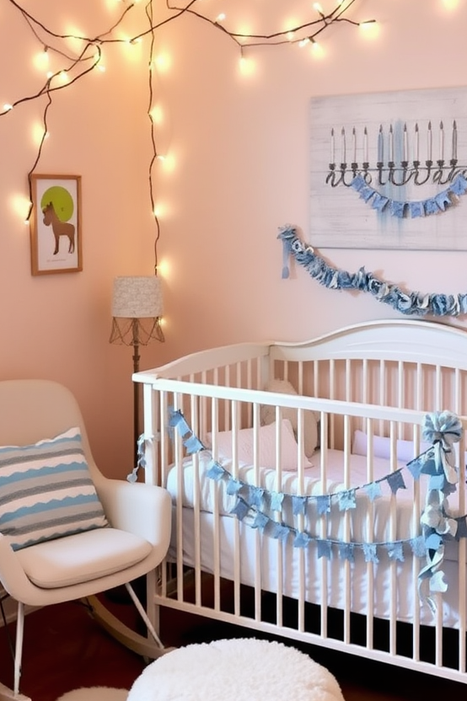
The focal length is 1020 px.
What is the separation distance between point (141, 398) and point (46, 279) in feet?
2.14

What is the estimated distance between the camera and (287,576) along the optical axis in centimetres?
300

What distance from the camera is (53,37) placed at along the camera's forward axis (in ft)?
11.7

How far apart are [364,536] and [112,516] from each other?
2.86ft

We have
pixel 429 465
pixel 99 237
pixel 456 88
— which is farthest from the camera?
pixel 99 237

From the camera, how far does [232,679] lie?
249 centimetres

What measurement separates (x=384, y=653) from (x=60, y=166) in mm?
1974

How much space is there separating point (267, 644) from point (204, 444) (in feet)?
2.54

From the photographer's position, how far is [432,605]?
270 centimetres

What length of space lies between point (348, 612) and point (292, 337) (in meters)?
1.14

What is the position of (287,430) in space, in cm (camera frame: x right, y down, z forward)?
(18, 26, 339)

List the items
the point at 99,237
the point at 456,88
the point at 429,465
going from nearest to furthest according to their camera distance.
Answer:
the point at 429,465
the point at 456,88
the point at 99,237

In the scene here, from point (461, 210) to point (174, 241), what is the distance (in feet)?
3.90

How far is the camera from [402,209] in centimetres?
334

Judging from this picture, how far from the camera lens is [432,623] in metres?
2.73

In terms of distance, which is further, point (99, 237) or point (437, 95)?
point (99, 237)

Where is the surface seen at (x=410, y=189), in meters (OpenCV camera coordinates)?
(0.58, -0.53, 3.33)

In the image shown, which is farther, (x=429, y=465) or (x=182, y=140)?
(x=182, y=140)

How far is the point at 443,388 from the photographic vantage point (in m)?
3.32

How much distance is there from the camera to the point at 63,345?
3.71 meters

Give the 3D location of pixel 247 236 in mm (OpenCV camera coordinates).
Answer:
(52, -421, 3755)

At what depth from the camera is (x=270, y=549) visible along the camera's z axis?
9.93 feet

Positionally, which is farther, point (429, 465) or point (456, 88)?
point (456, 88)
